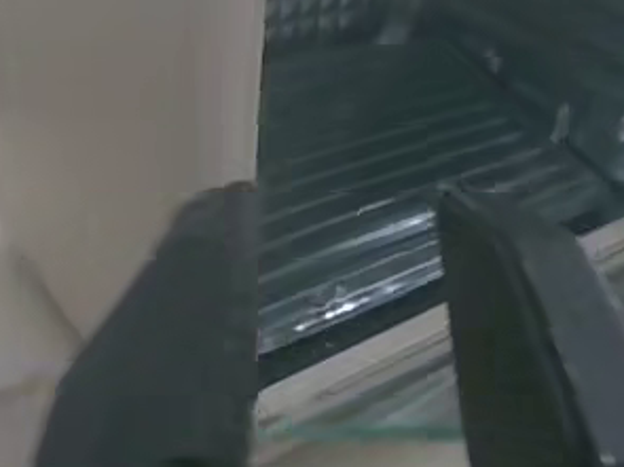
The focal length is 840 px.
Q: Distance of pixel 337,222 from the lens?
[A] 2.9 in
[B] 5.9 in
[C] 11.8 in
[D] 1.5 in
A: C
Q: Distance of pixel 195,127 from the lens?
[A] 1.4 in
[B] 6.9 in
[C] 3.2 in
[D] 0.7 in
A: B
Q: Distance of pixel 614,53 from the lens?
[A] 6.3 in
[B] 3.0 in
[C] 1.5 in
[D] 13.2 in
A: D
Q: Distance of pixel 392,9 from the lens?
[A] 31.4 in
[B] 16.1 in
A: B
